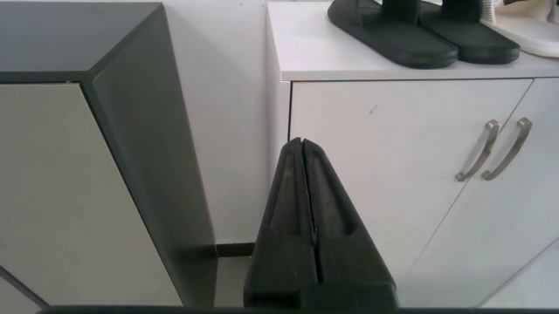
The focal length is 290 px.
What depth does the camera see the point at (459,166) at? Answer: 406 millimeters.
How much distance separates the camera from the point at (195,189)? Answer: 657 millimeters.
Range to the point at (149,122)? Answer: 408 millimeters.
